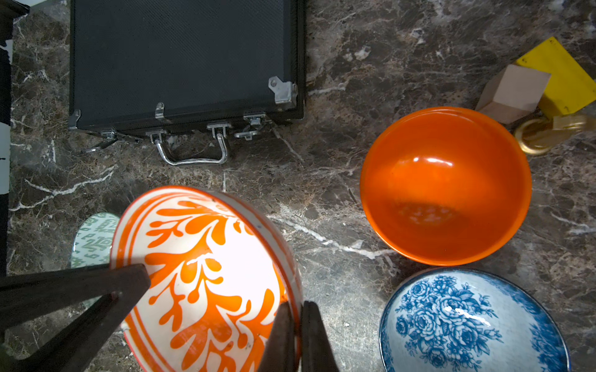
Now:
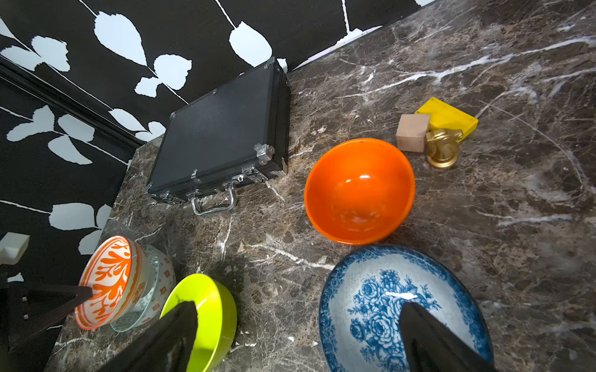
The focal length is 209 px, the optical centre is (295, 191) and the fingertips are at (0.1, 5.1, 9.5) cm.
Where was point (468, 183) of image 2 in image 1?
[552, 177]
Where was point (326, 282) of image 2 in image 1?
[390, 302]
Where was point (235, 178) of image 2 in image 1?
[228, 123]
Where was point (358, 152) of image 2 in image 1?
[446, 130]
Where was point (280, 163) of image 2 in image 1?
[301, 107]
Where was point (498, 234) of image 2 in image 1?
[566, 241]
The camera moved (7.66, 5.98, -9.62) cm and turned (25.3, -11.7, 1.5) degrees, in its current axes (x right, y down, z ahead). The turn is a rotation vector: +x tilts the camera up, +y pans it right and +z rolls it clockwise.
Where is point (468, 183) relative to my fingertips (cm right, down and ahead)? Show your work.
In image 1: (552, 177)
Lens distortion: small
Corrected for the turn = (552, 177) rotated by (-25.3, 11.7, -1.5) degrees = (729, 276)
Parallax in x = 729 - 468 = 261 px
Pixels from centre = 729 - 295 = 434 px
Depth = (focal length × move right - pixels from centre × move ahead) / parallax = (209 × 7.66 - 434 × (-9.62)) / 261 = (1600.94 - (-4175.08)) / 261 = 5776.02 / 261 = 22.1 cm
Right of the camera = (x - centre x) × depth / focal length = (468 - 295) × 22.1 / 209 = 18.3 cm
Down from the camera = (y - centre y) × depth / focal length = (183 - 191) × 22.1 / 209 = -0.8 cm
From the fingertips = (right, down, depth) - fingertips = (18.3, -0.8, 22.1) - (0.1, 5.1, 9.5) = (18.2, -5.9, 12.6) cm
Would closing now pinch that exact spot? no
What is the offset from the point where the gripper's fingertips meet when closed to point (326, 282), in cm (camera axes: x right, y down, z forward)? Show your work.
In image 1: (390, 302)
Lens distortion: small
Corrected for the turn = (390, 302) rotated by (-25.3, 11.7, -1.5) degrees = (528, 510)
Parallax in y = 510 - 282 = 228 px
Pixels from centre = 510 - 191 = 319 px
Depth = (focal length × move down - pixels from centre × move ahead) / parallax = (209 × 5.98 - 319 × (-9.62)) / 228 = (1249.82 - (-3068.78)) / 228 = 4318.6 / 228 = 18.9 cm
Right of the camera ≈ 2.9 cm
Down from the camera ≈ 7.7 cm
From the fingertips = (right, down, depth) - fingertips = (2.9, 7.7, 18.9) - (0.1, 5.1, 9.5) = (2.8, 2.6, 9.4) cm
Would closing now pinch that exact spot? no
